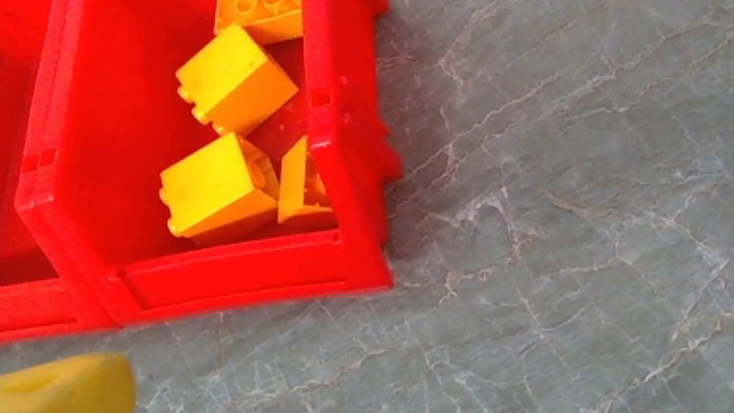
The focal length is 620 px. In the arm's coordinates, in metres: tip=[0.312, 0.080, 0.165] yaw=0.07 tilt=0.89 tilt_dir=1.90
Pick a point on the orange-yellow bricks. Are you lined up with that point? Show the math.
Orange-yellow bricks: pixel (236, 78)
Where the gripper would land if it went straight down: (574, 399)
Gap right in the picture ≈ -0.136 m
Gap up in the picture ≈ 0.136 m
Picture right, in the arm's axes = (cos(yaw), sin(yaw)) = (cos(0.07), sin(0.07)) = (0.998, 0.070)
Picture up, in the arm's axes = (-sin(yaw), cos(yaw)) = (-0.070, 0.998)
Move = gap right · picture right + gap up · picture up = -0.136 · (0.998, 0.070) + 0.136 · (-0.070, 0.998) = (-0.145, 0.126) m
New position = tip + move = (0.312, 0.080) + (-0.145, 0.126) = (0.167, 0.206) m
Length of the move = √((-0.145)² + 0.126²) = 0.192 m
Lined up (within 0.02 m)? 0.192 ≥ 0.02, so no
